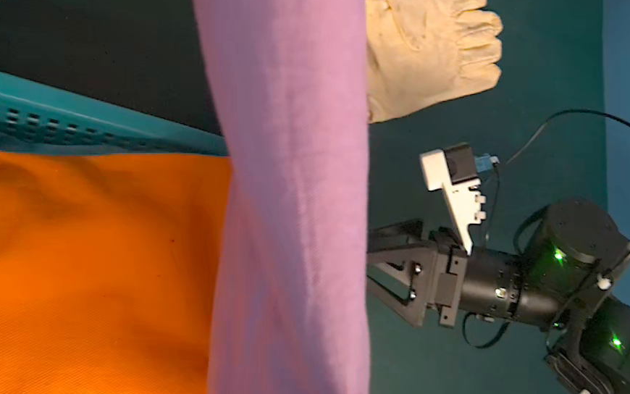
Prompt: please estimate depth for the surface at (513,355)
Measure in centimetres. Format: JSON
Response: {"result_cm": 66.4}

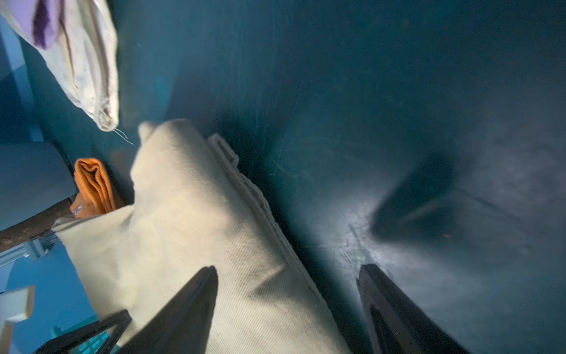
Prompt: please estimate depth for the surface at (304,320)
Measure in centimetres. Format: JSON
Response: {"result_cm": 11.1}

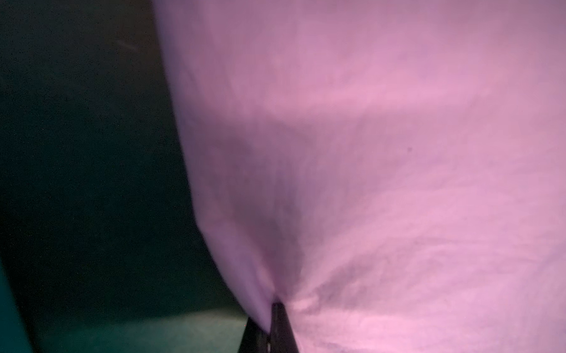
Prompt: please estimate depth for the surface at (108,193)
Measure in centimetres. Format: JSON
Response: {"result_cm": 7.1}

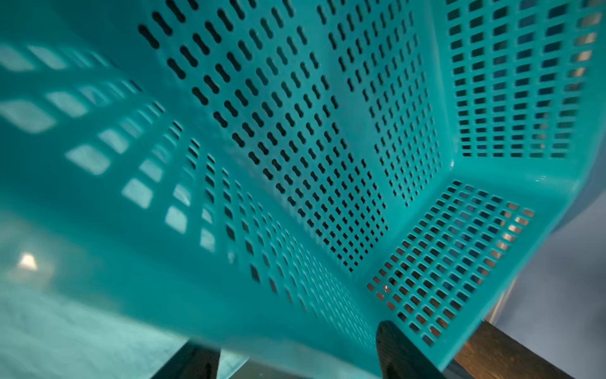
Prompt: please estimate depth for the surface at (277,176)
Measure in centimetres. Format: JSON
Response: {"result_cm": 15.6}

